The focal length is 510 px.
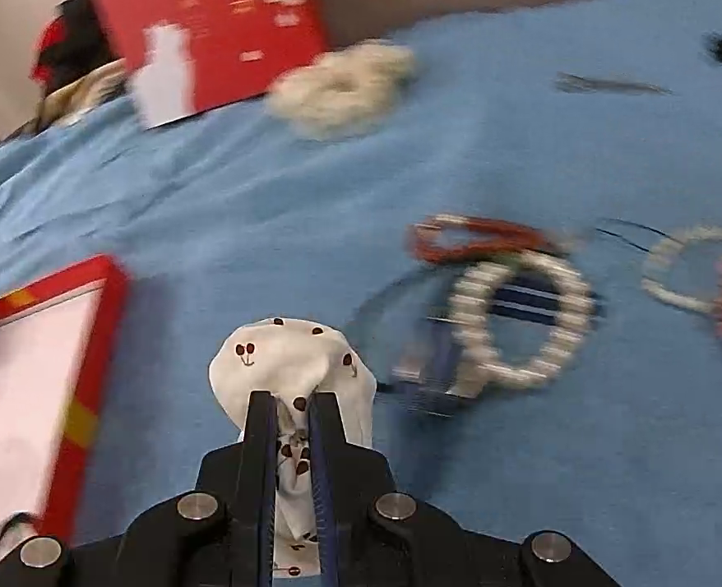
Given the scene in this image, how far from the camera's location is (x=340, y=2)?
49.1 cm

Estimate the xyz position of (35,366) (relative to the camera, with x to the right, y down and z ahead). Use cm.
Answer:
(-25.2, 6.0, 33.5)

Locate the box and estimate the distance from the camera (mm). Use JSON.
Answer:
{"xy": [92, 367], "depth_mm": 293}

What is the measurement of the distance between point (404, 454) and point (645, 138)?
0.234 metres

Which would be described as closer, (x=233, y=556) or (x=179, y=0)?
(x=233, y=556)

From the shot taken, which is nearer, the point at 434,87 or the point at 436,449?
the point at 436,449

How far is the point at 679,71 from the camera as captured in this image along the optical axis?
287mm

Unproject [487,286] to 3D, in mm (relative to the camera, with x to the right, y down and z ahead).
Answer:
(60, -3, 234)

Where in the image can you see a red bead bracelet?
[474, 238]

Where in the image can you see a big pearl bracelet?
(519, 319)

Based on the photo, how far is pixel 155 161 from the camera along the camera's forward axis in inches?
18.59

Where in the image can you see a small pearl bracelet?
(683,266)

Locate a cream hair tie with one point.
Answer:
[341, 89]

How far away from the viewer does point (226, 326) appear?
0.980 ft

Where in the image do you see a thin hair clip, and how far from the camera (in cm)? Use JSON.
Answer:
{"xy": [611, 85], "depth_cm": 30.5}

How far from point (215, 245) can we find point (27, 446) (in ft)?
0.656

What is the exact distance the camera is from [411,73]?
1.337 ft

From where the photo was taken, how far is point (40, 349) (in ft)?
1.132

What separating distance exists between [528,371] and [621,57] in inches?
10.56

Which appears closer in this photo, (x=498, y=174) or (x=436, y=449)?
(x=436, y=449)

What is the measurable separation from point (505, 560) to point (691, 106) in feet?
1.055

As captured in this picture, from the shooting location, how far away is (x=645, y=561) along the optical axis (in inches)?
5.93

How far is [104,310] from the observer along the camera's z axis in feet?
1.052
